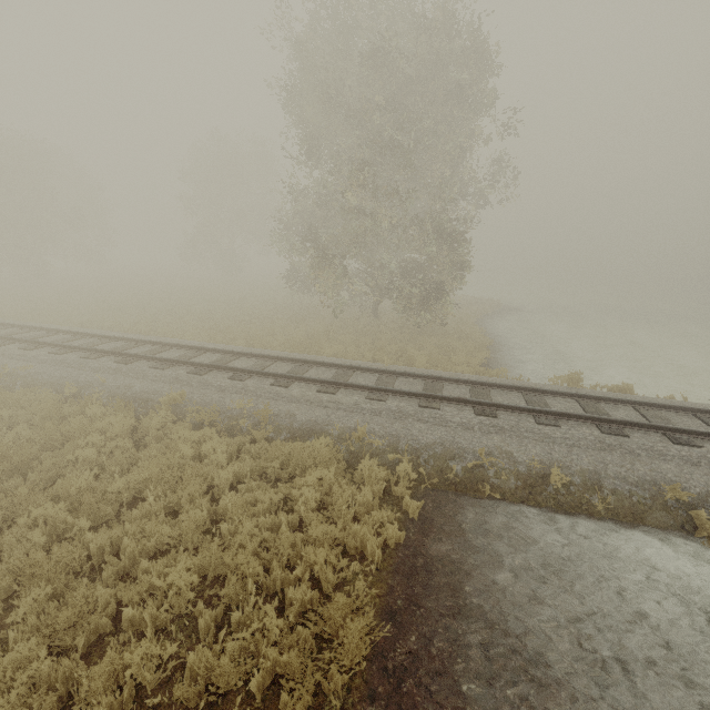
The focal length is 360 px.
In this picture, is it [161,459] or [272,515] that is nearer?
[272,515]

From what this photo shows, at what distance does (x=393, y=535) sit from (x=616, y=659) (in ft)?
9.94

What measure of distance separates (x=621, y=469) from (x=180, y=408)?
10085 mm

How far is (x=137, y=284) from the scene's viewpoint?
3394 cm

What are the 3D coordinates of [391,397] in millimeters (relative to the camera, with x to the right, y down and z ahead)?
(982, 1164, 9672)

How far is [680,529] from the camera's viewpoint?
20.7ft

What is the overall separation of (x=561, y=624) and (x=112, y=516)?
22.9 ft

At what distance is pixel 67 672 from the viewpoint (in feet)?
11.7

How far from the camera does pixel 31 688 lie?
138 inches

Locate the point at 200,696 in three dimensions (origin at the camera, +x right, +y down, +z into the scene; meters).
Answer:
(-1.58, 3.49, 3.63)

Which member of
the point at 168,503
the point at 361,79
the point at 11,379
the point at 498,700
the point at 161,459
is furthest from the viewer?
the point at 361,79

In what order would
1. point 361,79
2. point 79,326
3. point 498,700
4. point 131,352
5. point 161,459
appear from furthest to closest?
point 79,326 → point 361,79 → point 131,352 → point 161,459 → point 498,700

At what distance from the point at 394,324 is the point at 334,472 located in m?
13.8

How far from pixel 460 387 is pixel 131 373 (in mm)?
10021

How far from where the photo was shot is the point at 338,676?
376 cm

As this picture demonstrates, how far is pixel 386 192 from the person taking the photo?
14570mm

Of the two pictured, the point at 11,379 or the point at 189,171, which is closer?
the point at 11,379

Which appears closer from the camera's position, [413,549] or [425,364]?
[413,549]

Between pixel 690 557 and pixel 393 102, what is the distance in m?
16.7

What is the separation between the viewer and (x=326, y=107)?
1557 centimetres

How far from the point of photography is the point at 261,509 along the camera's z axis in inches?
236
